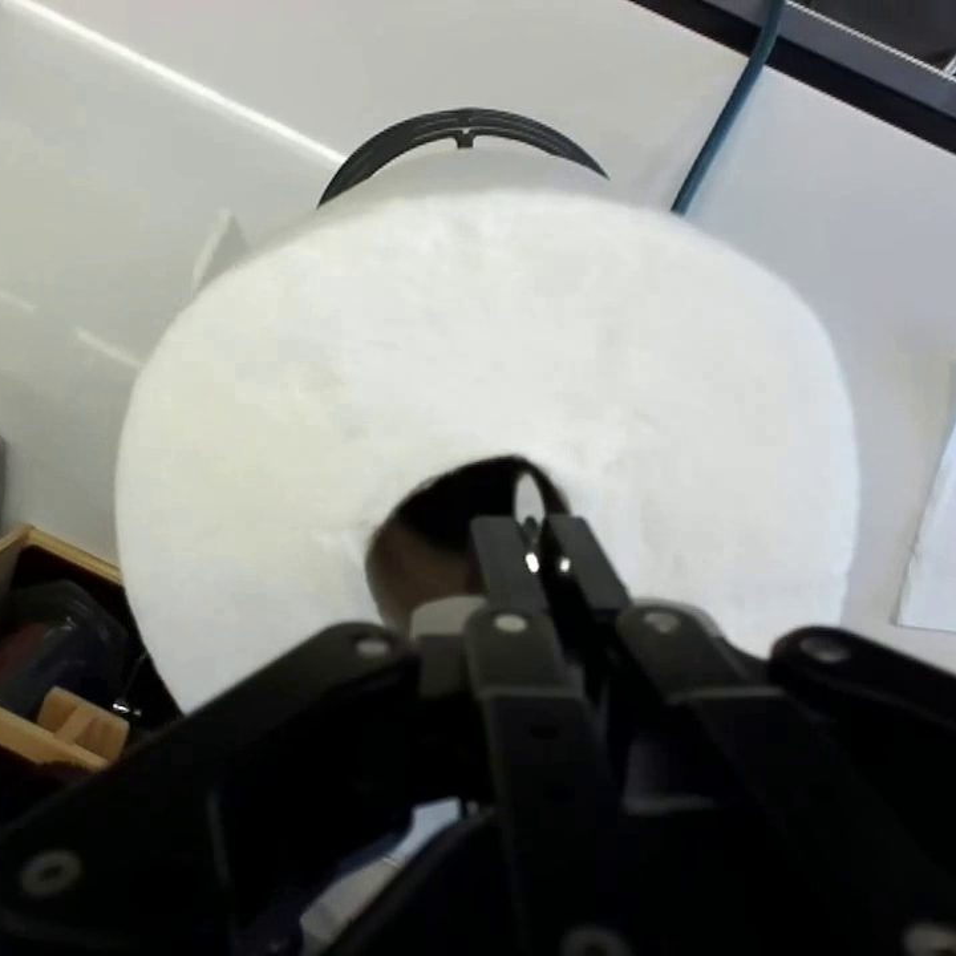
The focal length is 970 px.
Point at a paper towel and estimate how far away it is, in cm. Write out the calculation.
Location: (485, 316)
Edge pixels: (119, 449), (841, 379)
Span in the image = √((841 - 119)² + (449 - 379)²) = 725 px
Physical span ≈ 13.2 cm
Distance = focal length × physical span / span in the image = 970 × 13.2 / 725 = 17.7 cm
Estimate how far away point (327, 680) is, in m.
0.11
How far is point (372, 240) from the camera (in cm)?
17.3
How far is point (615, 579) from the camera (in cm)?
14.3
